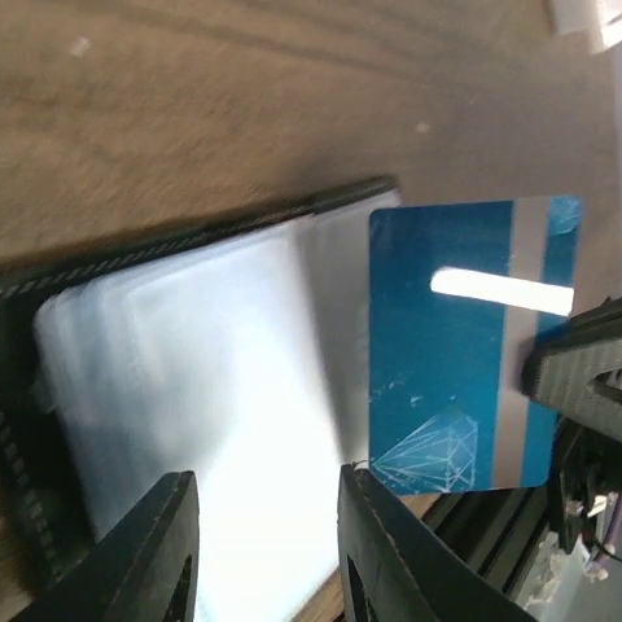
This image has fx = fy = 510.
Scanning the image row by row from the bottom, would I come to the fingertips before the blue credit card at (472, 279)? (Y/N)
Y
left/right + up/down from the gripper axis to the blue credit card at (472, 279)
right 0.053 m, up 0.025 m
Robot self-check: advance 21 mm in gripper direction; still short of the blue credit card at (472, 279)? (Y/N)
Y
